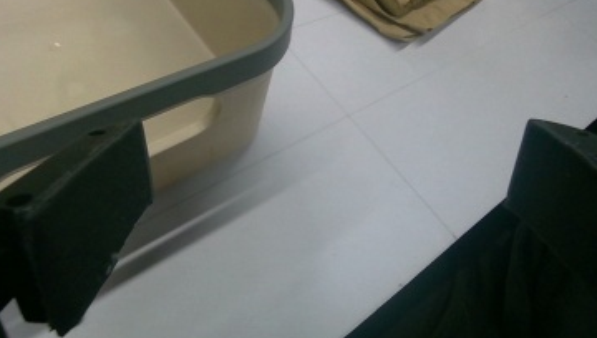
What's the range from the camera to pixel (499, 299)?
0.268 m.
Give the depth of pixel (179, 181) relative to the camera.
0.203 m.
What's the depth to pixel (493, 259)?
0.284 m.
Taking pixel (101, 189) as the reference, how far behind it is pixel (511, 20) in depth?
0.280 m.
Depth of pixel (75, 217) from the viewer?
0.063 m.
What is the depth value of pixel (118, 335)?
0.160 m.
